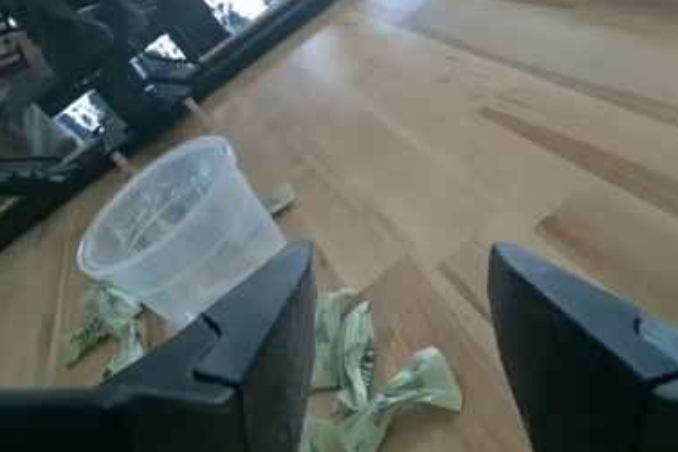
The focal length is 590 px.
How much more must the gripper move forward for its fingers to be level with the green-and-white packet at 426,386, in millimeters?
around 96 millimeters

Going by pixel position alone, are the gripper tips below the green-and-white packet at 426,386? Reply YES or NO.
NO

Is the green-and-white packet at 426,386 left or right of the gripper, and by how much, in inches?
right by 0.8 inches

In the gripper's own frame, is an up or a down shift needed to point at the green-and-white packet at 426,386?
down

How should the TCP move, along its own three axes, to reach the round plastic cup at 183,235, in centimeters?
left by 9.0 centimeters / down by 7.4 centimeters / forward by 15.2 centimeters

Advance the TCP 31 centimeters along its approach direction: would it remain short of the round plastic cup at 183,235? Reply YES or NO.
NO

